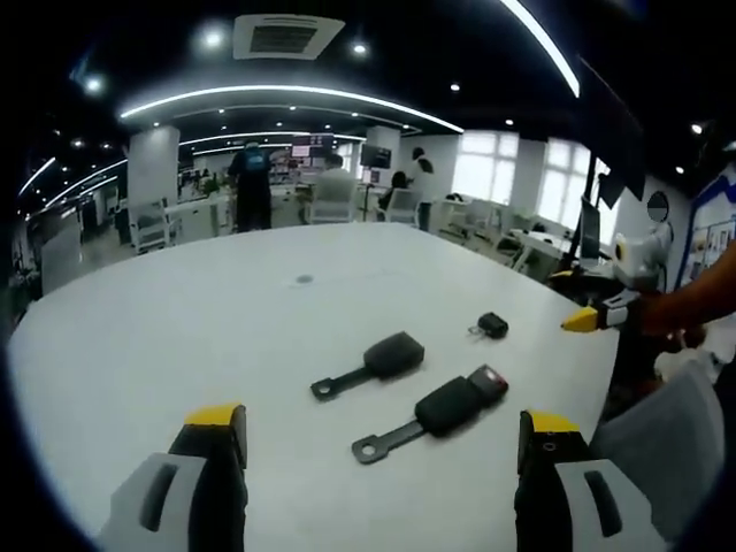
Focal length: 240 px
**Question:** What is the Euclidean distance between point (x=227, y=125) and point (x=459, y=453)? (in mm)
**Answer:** 6315 mm

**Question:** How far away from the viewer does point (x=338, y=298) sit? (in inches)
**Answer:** 19.2 in

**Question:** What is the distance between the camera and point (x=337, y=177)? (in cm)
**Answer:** 234.5 cm

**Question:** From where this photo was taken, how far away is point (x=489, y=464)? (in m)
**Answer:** 0.193 m

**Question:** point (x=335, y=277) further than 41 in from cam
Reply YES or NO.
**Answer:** NO

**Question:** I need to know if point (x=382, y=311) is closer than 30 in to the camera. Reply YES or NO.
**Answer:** YES

